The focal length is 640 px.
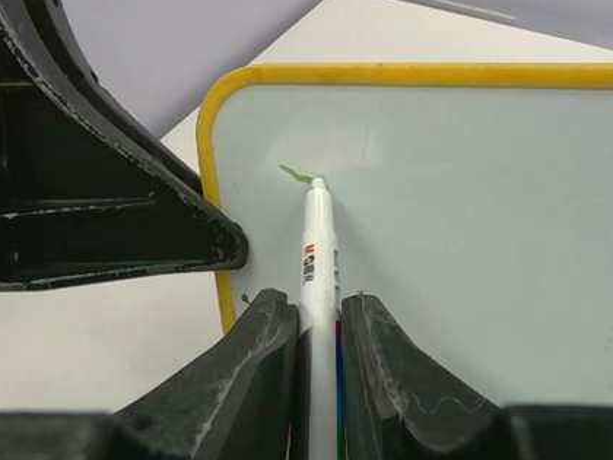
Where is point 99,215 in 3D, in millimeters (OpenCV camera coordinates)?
(-66, -5, 204)

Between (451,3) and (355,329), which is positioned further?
(451,3)

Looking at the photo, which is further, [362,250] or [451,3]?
[451,3]

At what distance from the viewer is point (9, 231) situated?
0.199m

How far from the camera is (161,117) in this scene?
2.142 feet

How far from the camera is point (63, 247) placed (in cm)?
20.5

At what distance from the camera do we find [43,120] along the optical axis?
19.3cm

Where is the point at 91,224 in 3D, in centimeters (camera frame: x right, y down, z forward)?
(-6.8, -0.2, 20.5)

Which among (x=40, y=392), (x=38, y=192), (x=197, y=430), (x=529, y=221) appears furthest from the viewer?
(x=40, y=392)

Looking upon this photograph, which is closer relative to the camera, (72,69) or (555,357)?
(555,357)

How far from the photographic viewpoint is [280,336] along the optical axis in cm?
11.0

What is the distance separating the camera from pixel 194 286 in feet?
1.639

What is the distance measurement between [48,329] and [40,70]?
14.50 inches

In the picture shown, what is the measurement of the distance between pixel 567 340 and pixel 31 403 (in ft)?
1.324

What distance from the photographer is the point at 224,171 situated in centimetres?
21.3

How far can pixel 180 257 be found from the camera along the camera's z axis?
0.703ft

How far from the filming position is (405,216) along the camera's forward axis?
19.4cm

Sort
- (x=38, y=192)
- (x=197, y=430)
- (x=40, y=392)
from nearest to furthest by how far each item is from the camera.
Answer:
(x=197, y=430), (x=38, y=192), (x=40, y=392)

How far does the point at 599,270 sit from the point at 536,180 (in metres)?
0.032

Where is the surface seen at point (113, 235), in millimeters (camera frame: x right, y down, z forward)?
(-62, 2, 207)

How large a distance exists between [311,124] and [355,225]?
0.113ft

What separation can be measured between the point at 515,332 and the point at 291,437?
109mm
